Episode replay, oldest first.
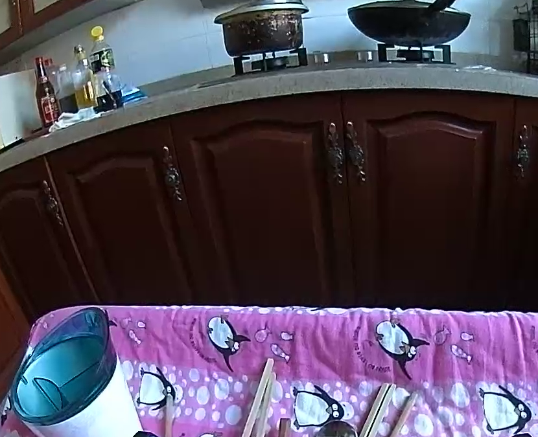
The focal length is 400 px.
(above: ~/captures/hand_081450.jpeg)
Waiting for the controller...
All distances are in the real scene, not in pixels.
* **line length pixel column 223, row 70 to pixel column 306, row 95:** 63.0 centimeters
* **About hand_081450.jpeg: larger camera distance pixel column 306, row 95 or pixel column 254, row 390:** pixel column 306, row 95
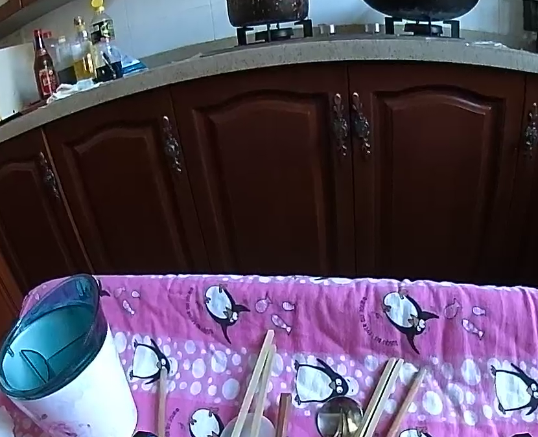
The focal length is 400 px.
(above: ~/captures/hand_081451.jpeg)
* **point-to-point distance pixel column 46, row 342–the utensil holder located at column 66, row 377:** 9.4 centimeters
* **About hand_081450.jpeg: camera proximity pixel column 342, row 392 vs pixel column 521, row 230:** pixel column 342, row 392
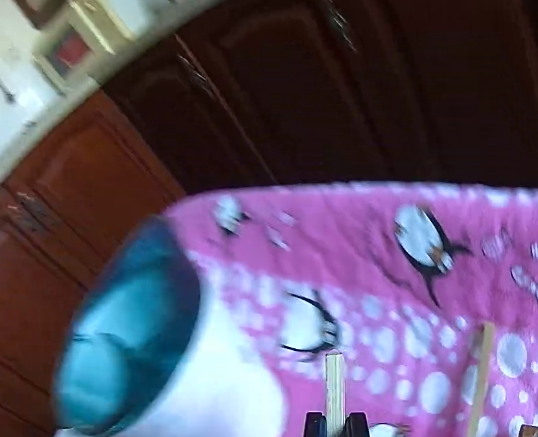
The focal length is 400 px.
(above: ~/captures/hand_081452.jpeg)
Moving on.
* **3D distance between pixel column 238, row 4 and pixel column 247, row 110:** 29.7 centimeters
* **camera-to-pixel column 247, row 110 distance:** 100.2 centimeters
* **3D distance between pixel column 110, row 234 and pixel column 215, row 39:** 64.1 centimeters
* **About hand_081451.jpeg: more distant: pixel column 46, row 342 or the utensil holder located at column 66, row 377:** pixel column 46, row 342
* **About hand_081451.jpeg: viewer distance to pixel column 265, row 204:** 99.7 centimeters
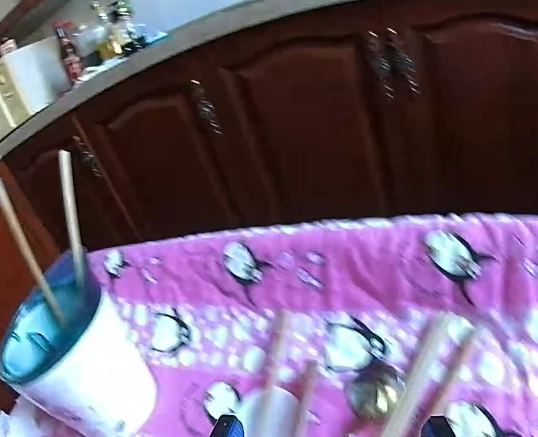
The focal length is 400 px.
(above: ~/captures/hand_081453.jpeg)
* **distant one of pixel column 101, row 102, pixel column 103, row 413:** pixel column 101, row 102
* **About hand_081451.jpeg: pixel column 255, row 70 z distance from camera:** 84.3 centimeters
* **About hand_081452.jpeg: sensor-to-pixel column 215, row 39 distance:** 87.1 centimeters
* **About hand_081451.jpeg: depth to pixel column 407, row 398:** 30.5 centimeters
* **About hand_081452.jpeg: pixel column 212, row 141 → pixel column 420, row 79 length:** 61.1 centimeters
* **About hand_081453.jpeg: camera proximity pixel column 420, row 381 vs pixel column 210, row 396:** pixel column 420, row 381
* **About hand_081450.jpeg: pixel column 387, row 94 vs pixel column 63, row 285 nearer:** pixel column 387, row 94
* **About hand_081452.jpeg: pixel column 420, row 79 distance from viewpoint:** 72.5 centimeters
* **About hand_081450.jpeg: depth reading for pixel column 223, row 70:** 137.5 centimeters
